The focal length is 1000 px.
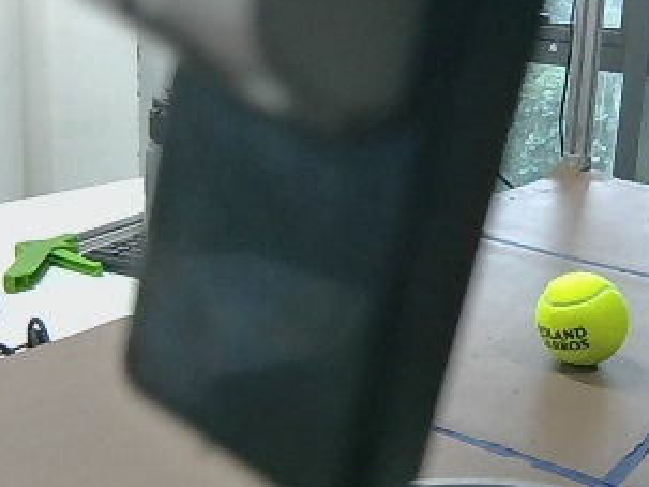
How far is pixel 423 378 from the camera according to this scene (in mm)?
95

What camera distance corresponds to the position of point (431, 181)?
0.083m

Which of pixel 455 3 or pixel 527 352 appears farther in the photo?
pixel 527 352

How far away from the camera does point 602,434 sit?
622mm

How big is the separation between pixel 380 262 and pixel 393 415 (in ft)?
0.055

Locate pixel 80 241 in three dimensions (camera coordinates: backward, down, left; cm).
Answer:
(-128.9, -0.4, 30.5)

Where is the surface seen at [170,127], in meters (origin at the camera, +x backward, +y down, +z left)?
(-0.103, -0.012, 0.016)

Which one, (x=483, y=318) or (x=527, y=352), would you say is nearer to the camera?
(x=527, y=352)

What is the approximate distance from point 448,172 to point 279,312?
23 mm

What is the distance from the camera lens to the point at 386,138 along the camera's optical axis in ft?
0.268

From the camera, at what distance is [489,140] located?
3.34 inches

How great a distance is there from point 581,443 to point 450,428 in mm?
81

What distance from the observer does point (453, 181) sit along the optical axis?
84mm

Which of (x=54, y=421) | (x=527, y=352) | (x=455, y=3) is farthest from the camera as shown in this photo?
(x=527, y=352)

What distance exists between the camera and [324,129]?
3.19 inches

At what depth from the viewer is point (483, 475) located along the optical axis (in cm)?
56.9

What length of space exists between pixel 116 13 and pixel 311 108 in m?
0.020

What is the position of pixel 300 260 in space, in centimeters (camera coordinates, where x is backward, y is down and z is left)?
(-9.2, 0.2, 0.2)

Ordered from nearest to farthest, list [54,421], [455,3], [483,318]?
1. [455,3]
2. [54,421]
3. [483,318]

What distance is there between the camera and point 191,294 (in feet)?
0.345

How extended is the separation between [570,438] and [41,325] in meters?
0.438

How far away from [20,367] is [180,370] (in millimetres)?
629
